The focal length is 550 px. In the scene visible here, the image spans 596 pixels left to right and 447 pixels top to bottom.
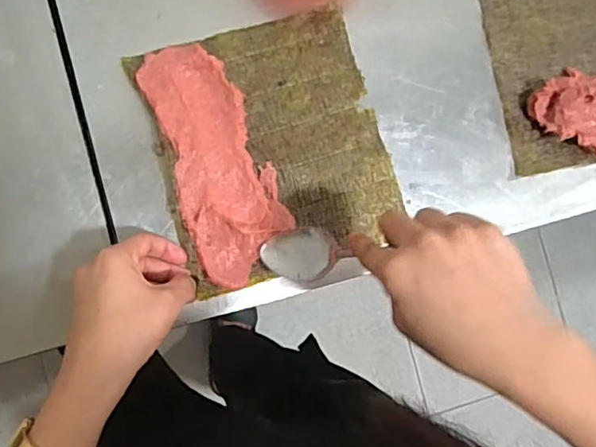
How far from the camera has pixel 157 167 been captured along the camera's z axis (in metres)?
0.426

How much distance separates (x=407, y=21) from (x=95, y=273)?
1.096ft

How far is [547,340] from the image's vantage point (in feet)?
0.983

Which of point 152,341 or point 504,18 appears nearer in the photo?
point 152,341

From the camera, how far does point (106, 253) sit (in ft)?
1.171

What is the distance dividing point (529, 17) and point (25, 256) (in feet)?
1.549

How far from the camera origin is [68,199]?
0.415m

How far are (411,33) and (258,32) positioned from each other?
134 mm

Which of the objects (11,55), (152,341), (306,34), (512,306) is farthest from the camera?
(306,34)

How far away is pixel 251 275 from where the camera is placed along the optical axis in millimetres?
428

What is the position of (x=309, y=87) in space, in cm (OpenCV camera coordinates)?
(0.8, -11.3, 45.9)

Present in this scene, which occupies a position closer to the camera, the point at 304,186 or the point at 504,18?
the point at 304,186

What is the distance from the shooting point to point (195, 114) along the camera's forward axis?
427 millimetres

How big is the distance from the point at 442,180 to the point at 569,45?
17.5 centimetres

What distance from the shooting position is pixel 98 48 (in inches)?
16.49

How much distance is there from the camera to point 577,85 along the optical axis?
1.560 feet

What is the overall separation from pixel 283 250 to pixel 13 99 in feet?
0.779

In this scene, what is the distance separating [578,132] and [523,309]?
252 millimetres

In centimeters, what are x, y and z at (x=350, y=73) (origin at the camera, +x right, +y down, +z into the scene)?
(4.2, -12.6, 46.8)

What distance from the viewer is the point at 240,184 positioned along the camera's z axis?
43.2 cm

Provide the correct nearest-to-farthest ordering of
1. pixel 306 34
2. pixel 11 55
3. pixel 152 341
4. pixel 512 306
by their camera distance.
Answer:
pixel 512 306 → pixel 152 341 → pixel 11 55 → pixel 306 34

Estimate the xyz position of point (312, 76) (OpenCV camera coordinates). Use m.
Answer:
(0.010, -0.122, 0.460)
